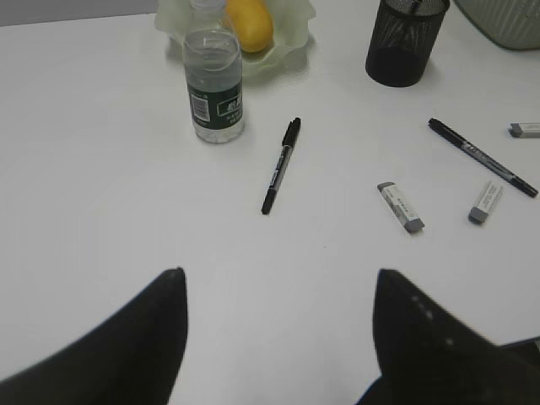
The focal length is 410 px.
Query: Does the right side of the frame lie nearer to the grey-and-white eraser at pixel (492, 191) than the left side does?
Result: yes
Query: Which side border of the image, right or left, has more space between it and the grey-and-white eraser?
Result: left
